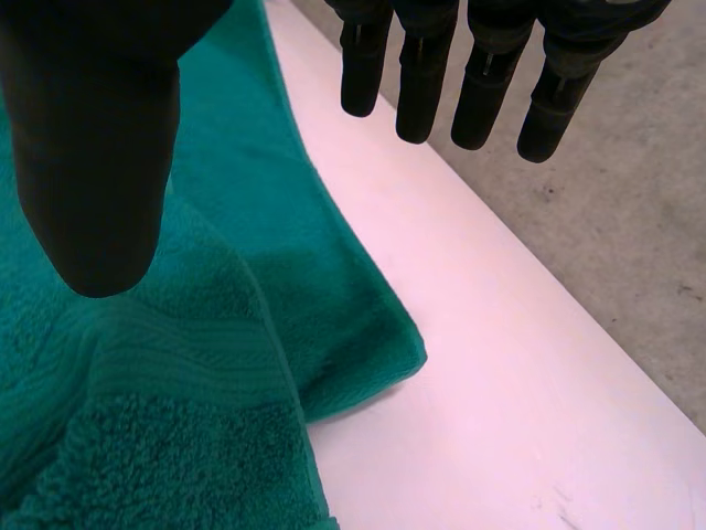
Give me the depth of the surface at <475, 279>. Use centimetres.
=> About 43.7 centimetres.
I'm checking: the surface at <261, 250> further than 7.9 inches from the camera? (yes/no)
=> Yes.
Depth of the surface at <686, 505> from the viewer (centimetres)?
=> About 38.7 centimetres.
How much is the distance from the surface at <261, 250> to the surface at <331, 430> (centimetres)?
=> About 11.5 centimetres.
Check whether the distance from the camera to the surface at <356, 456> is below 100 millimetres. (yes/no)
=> No.
